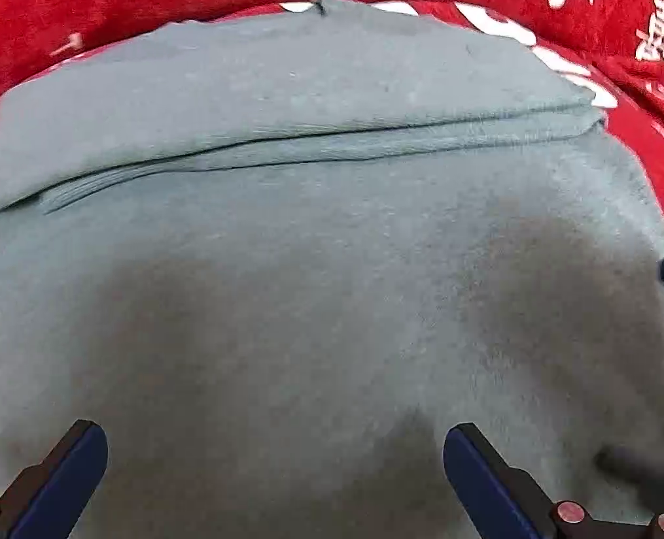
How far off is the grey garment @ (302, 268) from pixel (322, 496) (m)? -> I'd say 0.083m.
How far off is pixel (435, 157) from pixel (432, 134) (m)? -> I'd say 0.016m.
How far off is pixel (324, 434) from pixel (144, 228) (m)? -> I'd say 0.107m.
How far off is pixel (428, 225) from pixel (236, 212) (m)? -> I'd say 0.082m.
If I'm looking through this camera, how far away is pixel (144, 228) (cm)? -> 15.2cm from the camera.
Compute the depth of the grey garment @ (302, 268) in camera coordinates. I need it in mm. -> Maybe 153mm.
